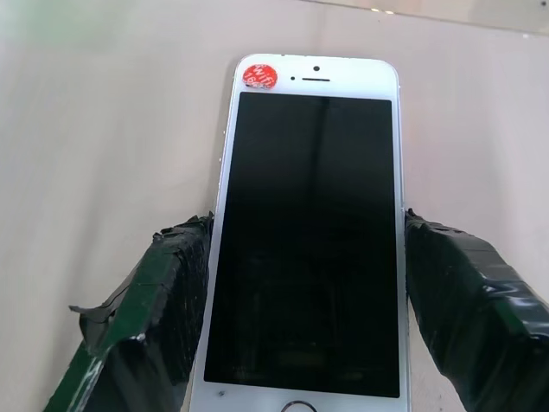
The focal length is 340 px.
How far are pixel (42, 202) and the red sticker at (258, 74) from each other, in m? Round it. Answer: approx 0.08m
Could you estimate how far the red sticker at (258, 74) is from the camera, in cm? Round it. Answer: 12cm, roughly.
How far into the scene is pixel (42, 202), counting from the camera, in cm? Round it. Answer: Maybe 11cm.
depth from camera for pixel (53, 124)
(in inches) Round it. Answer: I'd estimate 5in.
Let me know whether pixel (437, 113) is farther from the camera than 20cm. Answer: No.
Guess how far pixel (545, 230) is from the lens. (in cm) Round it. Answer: The depth is 11cm.
